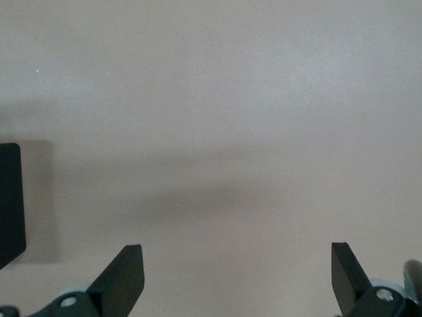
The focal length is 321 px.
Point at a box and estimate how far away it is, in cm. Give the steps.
Pixel: (5, 198)
Edges: (9, 143), (9, 263)
Apparent size = 263 − 143 = 120 px
Actual size ≈ 22.1 cm
Depth = focal length × actual size ÷ apparent size = 321 × 22.1 ÷ 120 = 59.1 cm
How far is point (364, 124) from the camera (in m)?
0.61
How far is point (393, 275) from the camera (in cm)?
63.6
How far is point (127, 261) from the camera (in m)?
0.14
